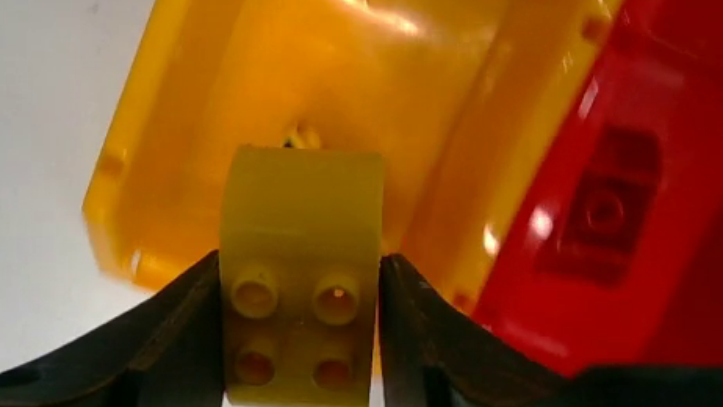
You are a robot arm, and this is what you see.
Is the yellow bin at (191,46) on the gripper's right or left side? left
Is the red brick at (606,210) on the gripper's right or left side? right
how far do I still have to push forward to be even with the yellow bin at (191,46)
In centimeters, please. 7.6 centimeters
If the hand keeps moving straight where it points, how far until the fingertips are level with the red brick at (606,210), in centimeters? 6.3 centimeters
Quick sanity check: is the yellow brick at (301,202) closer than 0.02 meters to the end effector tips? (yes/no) no
